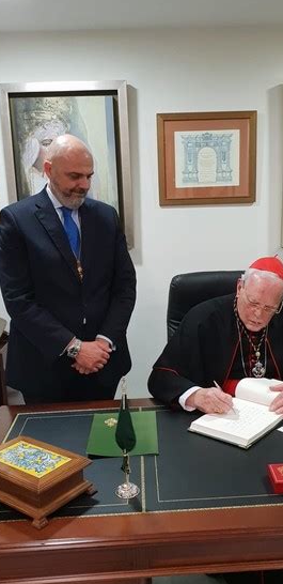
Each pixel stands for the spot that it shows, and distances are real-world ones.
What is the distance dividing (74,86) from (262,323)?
1.48 m

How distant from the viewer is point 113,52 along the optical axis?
2333 millimetres

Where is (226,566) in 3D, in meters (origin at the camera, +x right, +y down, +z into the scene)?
(0.18, 0.58, 1.00)

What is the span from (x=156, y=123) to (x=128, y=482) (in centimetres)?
183

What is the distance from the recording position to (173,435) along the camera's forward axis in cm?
136

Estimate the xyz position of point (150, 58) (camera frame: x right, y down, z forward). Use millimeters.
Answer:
(43, -1162, 2343)

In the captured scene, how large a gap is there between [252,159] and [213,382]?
4.18 ft

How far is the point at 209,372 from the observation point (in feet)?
5.70

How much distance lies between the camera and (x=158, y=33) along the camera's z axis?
232 centimetres

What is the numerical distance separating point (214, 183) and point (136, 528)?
1841 millimetres

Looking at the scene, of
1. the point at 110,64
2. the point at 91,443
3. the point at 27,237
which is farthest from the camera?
the point at 110,64

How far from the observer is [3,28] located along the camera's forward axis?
2249mm

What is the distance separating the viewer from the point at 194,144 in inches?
95.0

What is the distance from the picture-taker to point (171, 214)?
8.25 feet

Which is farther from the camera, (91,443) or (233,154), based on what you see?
(233,154)

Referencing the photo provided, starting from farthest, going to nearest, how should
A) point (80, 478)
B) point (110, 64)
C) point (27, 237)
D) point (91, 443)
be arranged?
point (110, 64), point (27, 237), point (91, 443), point (80, 478)

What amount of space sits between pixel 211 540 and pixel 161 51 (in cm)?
218

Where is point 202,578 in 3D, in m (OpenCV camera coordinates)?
(0.22, 1.04, 1.74)

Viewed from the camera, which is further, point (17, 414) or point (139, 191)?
point (139, 191)

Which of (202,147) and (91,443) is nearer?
(91,443)

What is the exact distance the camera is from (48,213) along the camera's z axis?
1.76 meters

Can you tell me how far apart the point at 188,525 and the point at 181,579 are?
918mm

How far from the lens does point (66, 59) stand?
234cm
